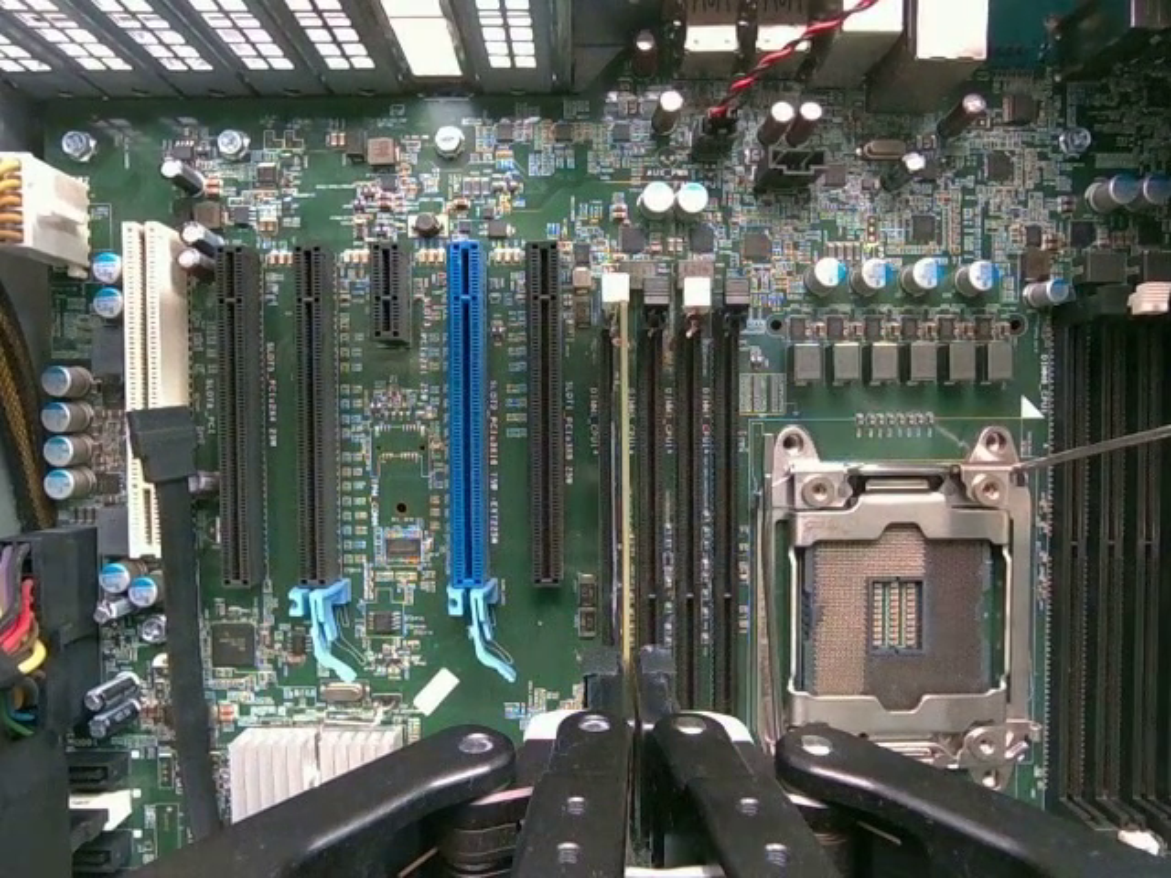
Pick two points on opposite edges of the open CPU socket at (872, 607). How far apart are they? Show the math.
True size ≈ 7.3 cm
Opposite edges: (770, 611), (1030, 603)
Apparent size = sqrt((1030 - 770)^2 + (611 - 603)^2) = 260 px
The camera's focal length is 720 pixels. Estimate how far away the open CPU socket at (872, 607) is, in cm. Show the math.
Distance = focal length * true size / apparent size = 720 * 7.3 / 260 = 20.2 cm
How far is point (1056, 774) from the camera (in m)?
0.200
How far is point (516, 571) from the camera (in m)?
0.199
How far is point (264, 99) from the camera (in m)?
0.195
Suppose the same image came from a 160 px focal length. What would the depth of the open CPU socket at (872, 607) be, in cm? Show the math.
Distance = focal length * true size / apparent size = 160 * 7.3 / 260 = 4.5 cm
